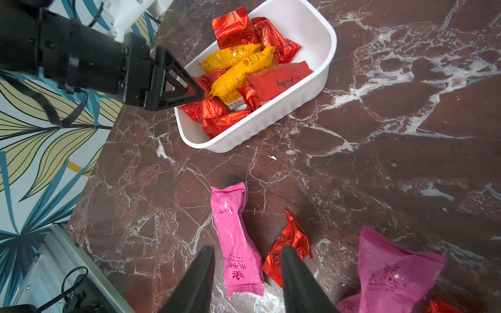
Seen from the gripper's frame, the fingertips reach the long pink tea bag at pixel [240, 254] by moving 7 mm left, 110 mm down and 78 mm forward.
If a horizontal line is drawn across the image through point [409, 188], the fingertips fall below it.
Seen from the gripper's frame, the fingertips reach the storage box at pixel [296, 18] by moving 76 mm right, 142 mm up and 272 mm forward.
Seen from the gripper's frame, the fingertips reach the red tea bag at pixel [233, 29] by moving 21 mm left, 126 mm up and 253 mm forward.
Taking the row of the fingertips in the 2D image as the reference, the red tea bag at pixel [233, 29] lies above it.
